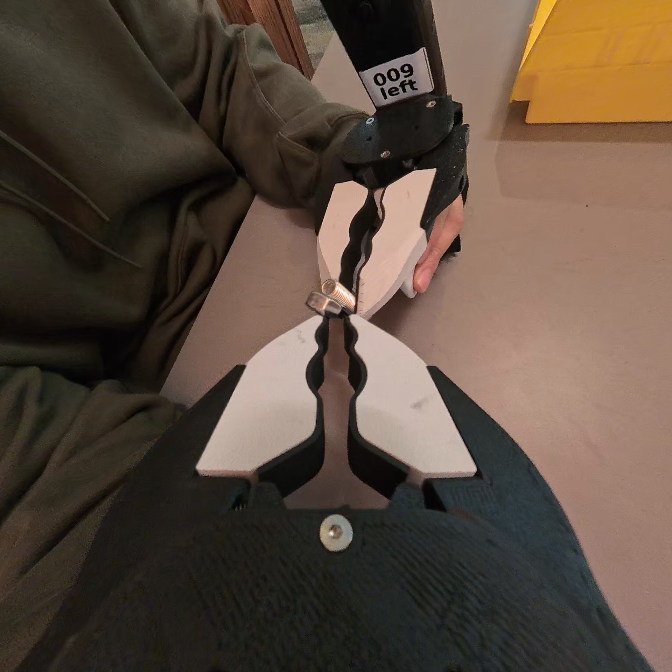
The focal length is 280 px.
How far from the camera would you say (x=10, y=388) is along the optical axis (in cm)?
19.7

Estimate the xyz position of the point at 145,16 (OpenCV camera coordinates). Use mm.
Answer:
(-174, -292, 258)

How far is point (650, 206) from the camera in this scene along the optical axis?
0.23m

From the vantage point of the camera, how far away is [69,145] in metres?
0.21

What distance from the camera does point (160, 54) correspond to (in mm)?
272

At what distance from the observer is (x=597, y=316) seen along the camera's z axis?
0.22 m

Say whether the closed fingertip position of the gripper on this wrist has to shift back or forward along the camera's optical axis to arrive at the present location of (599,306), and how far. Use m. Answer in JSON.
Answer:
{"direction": "forward", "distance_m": 0.077}

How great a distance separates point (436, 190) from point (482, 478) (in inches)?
5.52

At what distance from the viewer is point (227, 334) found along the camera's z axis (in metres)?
0.32

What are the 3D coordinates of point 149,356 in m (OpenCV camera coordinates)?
(-0.229, 0.026, 0.346)

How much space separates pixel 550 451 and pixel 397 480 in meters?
0.20

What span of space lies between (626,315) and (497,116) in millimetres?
236

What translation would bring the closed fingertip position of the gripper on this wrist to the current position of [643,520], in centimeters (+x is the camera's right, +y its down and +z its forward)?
(19.7, 12.6, 3.6)

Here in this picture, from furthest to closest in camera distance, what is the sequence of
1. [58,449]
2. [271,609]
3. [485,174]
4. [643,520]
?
[485,174] > [58,449] > [643,520] > [271,609]

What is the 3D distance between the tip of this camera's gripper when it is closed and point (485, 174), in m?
0.25

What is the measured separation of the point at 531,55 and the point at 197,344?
1.337ft

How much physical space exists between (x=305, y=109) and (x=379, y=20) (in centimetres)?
17.7

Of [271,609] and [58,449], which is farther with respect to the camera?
[58,449]

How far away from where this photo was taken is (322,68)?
1.312 ft

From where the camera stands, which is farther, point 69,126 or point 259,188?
point 259,188

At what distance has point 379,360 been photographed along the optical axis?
98 millimetres

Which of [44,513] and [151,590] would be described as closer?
[151,590]

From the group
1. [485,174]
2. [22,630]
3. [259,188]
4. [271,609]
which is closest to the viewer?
[271,609]

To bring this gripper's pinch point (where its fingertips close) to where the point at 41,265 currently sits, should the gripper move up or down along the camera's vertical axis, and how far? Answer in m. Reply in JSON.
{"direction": "up", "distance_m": 0.048}

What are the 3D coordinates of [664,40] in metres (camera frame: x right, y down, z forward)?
(0.227, -0.204, 0.194)

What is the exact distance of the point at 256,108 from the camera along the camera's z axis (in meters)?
0.30

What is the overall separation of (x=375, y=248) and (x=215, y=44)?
32.1 cm
